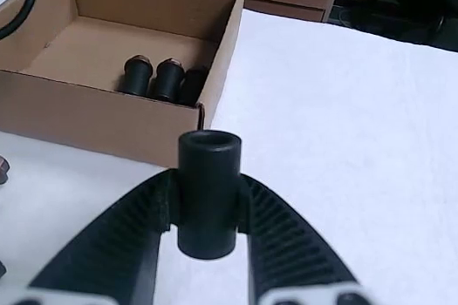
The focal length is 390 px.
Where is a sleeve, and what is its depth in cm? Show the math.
Pixel: (208, 163)
Edge pixels: (204, 259), (212, 129)
Size in the image = sqrt((212 - 204)^2 + (259 - 129)^2) = 130 px
True size ≈ 4.2 cm
Distance from the camera = focal length * true size / size in the image = 390 * 4.2 / 130 = 12.6 cm
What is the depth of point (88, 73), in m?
0.307
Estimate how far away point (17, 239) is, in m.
0.204
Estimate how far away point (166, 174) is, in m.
0.128
